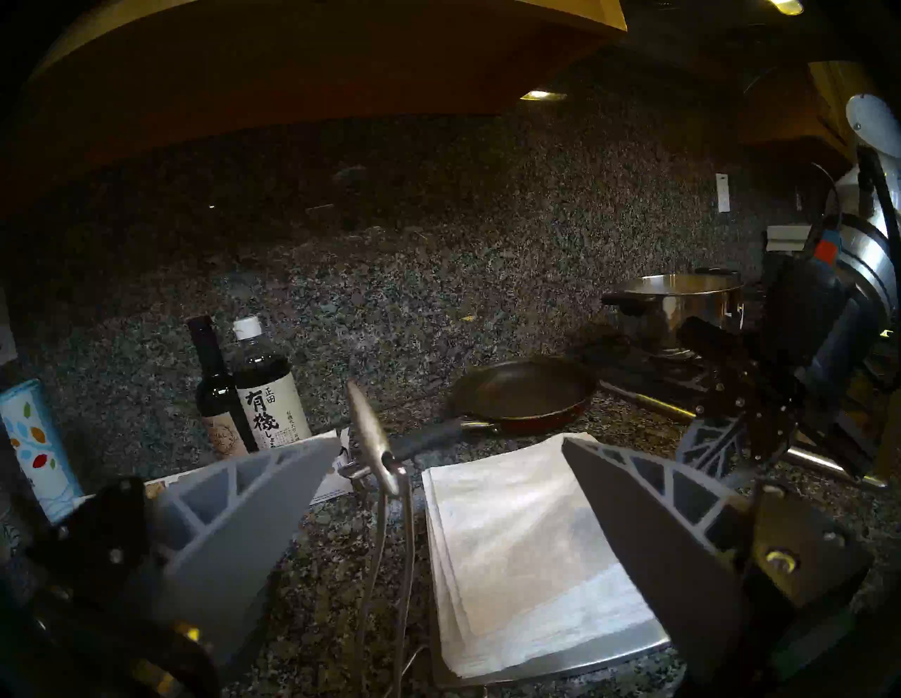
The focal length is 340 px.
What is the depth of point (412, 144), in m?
0.506
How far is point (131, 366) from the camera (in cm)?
40.6
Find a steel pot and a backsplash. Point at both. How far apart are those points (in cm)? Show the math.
Steel pot: at (655, 306), depth ~ 46.9 cm
Backsplash: at (402, 253), depth ~ 53.5 cm
Offset in the image plane ~ 38.1 cm
Depth offset = 53.5 - 46.9 = 6.6 cm
Total distance = sqrt(offset in the image plane**2 + depth offset**2) = sqrt(38.1**2 + 6.6**2) = 38.7 cm
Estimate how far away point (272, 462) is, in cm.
8.5
